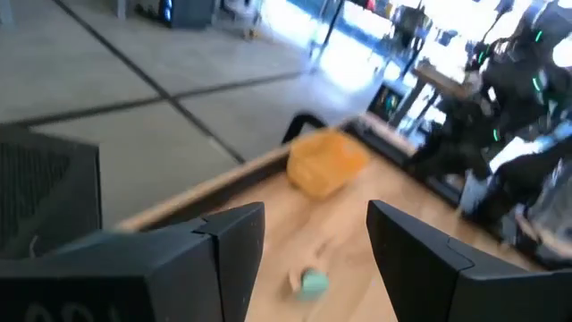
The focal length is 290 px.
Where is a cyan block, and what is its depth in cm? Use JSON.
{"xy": [312, 282], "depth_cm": 34.5}
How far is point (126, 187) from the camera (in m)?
1.359
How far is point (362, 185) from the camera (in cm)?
59.0
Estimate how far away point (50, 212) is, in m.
0.587
